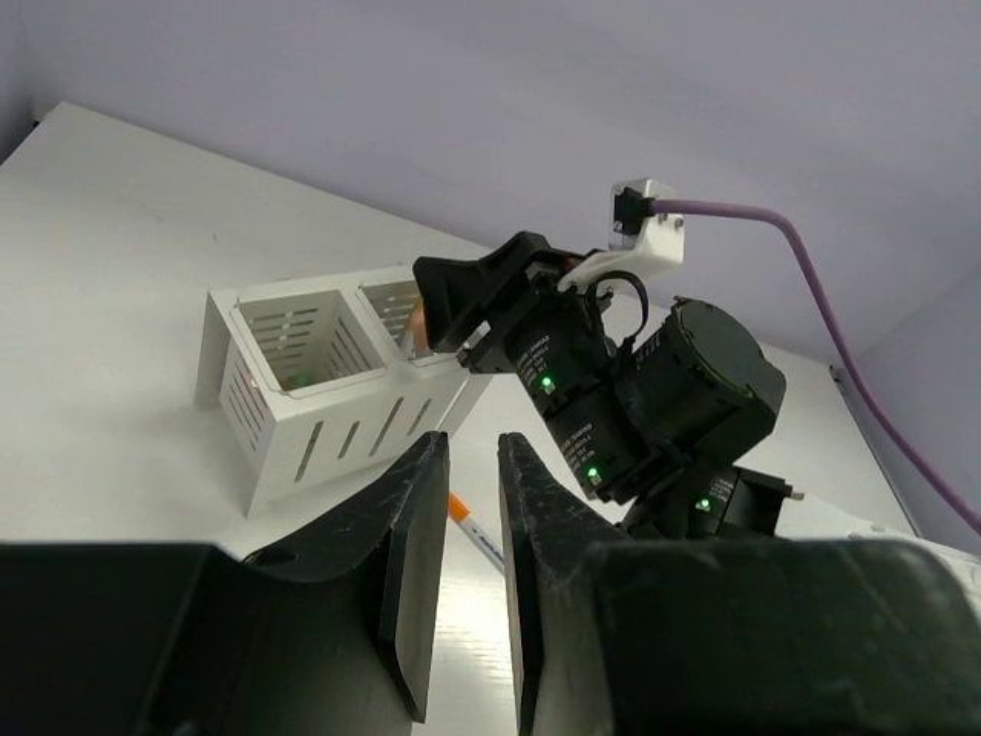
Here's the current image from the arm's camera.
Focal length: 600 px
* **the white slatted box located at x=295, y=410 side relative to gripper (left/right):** left
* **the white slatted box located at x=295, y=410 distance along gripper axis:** 12.8 cm
